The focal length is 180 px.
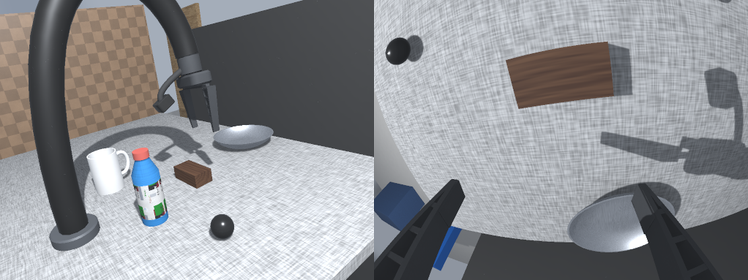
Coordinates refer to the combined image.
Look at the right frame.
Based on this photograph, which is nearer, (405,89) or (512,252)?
(405,89)

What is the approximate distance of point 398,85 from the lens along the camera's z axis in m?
0.195

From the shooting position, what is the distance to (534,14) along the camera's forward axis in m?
0.145

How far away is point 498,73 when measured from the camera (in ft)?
0.590

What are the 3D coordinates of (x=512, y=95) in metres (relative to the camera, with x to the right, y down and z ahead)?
(-0.054, -0.050, 0.193)

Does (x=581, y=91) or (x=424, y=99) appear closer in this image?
(x=581, y=91)

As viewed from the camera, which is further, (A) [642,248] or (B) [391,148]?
(B) [391,148]

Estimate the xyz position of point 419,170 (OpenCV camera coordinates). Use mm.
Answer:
(-303, 68, 292)

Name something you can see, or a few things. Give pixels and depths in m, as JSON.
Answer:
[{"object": "bowl", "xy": [610, 224], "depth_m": 0.293}, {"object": "ball", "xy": [398, 51], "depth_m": 0.137}, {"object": "block", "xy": [561, 74], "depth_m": 0.145}]

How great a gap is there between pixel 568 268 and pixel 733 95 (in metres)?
0.552

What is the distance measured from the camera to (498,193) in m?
0.283

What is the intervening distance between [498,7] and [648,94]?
18.7 centimetres

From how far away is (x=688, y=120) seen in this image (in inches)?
7.18

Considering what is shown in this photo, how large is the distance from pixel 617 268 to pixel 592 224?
26.0 cm

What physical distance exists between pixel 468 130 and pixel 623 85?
8.12 inches

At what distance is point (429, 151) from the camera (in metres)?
0.257

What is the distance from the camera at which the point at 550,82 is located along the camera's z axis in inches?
5.90

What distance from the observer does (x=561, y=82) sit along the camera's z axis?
149 mm
